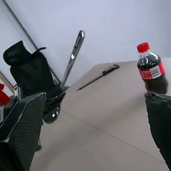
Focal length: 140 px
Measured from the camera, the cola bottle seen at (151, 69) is 35.1cm away.
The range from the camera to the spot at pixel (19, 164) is 6.1cm.
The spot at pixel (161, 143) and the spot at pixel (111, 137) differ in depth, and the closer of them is the spot at pixel (161, 143).
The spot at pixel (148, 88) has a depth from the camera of 39.1cm.
